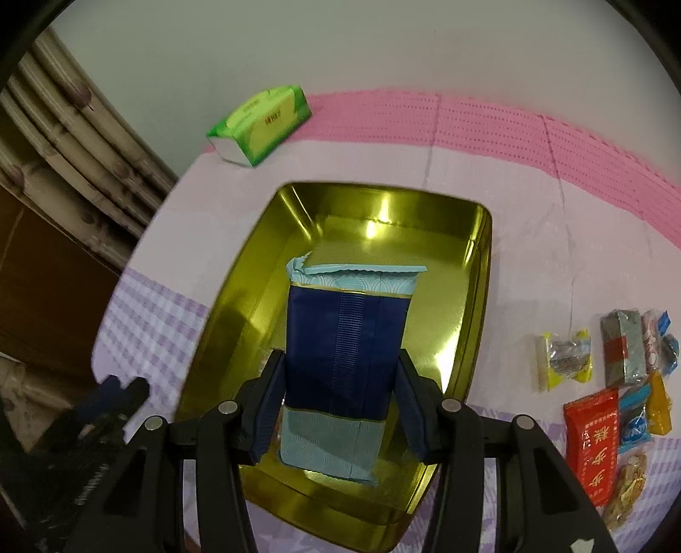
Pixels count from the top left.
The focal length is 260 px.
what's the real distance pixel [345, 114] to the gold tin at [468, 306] 32.2 cm
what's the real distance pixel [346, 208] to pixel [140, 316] 30.2 cm
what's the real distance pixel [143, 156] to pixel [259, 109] 74.7 cm
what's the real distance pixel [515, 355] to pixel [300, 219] 22.0 cm
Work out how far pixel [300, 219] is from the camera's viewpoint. 24.5 cm
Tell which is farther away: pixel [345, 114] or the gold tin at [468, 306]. Pixel [345, 114]
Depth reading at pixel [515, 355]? 15.5 cm
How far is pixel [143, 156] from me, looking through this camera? 66.8 cm
